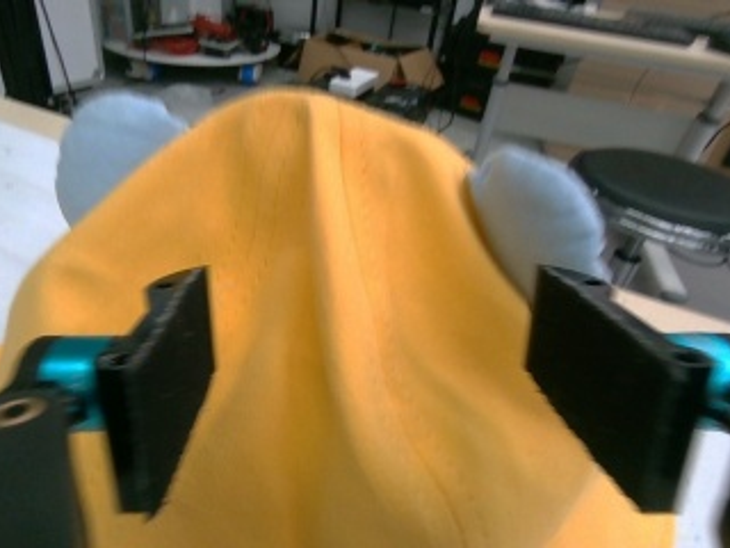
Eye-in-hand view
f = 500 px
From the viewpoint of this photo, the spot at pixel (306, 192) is 11.1 cm away.
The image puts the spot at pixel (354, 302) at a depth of 10.3 cm.
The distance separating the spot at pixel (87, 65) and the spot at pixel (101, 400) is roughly 263.9 cm.
